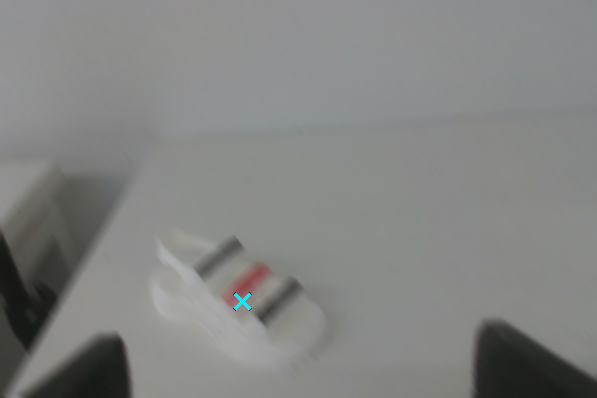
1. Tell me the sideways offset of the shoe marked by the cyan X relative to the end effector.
left by 3.3 centimetres
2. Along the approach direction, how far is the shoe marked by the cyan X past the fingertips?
roughly 20.0 centimetres
